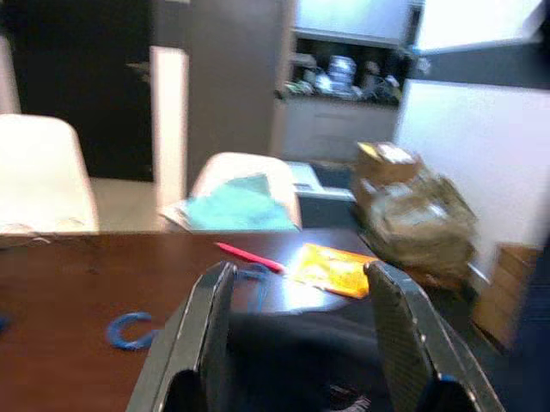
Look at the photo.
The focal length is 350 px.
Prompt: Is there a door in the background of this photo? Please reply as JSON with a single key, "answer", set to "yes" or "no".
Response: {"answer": "yes"}

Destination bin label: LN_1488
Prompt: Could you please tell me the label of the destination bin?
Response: The destination bin's label is LN_1488.

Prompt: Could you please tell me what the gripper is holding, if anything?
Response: Nothing that can be clearly seen

Prompt: Find the distance between the orange packet seen at (335, 270) and the spot seen at (130, 330).
Response: Somewhere around 11.9 inches.

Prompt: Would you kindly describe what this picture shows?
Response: A gripper's two dark fingers reach over a brown table with a few small items on it, with pale chairs, a door and a cluttered counter blurred in the background.

Prompt: Using depth, how far is the spot at (425, 336) from the spot at (407, 300)?
Response: My estimate is 0.4 inches.

Prompt: The spot seen at (130, 330) is how far from the camera?
Response: The depth is 14.5 inches.

